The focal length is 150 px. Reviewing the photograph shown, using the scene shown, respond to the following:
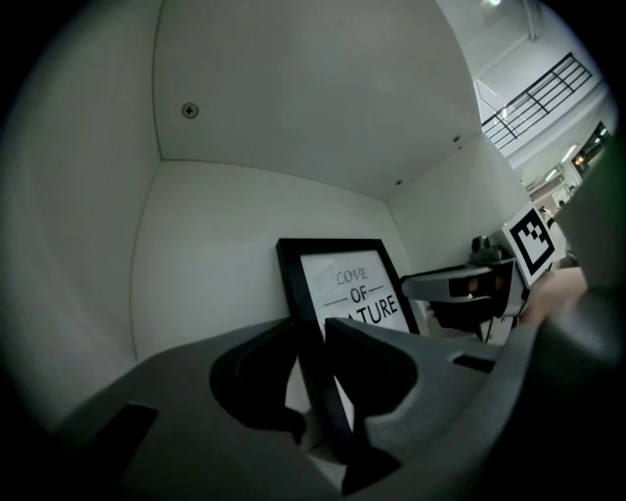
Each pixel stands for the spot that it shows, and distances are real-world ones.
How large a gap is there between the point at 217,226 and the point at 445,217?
0.340 metres

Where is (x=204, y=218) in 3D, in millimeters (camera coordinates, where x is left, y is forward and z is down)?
(91, 108, -25)

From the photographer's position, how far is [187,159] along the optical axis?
0.360ft

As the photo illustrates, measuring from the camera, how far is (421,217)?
0.826 feet

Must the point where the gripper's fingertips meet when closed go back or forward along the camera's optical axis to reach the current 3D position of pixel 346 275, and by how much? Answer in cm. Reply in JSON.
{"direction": "forward", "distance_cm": 4.4}

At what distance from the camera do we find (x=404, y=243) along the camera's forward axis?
0.285 m

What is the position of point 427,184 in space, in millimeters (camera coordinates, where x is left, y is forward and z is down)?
(-225, 230, -124)

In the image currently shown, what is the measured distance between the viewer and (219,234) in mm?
112

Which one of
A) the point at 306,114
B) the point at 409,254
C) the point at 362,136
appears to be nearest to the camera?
the point at 306,114

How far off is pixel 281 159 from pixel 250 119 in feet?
0.183

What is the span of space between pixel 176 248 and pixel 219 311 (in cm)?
5.8

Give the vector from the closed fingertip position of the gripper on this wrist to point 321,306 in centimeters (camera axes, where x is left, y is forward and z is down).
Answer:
(-0.1, 2.3, 0.2)

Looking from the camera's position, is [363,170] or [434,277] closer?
[434,277]

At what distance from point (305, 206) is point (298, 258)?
0.242 feet

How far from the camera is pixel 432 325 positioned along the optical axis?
21.4 centimetres

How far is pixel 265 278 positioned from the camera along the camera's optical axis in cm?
12.1

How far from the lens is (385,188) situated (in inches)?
9.95

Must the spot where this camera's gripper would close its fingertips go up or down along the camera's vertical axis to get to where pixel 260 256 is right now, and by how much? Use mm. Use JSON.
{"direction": "up", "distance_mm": 46}

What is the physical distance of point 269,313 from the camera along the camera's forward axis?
112mm

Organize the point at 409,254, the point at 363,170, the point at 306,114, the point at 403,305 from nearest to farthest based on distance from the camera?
the point at 306,114 < the point at 403,305 < the point at 363,170 < the point at 409,254

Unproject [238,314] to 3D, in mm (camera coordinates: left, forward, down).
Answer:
(56, 99, 50)

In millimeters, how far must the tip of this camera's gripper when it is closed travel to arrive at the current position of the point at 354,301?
50

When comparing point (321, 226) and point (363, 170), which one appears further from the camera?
point (363, 170)

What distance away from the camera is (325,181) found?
0.672 ft

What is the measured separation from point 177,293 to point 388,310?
0.695 feet

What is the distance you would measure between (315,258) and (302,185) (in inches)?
4.03

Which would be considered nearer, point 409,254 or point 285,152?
point 285,152
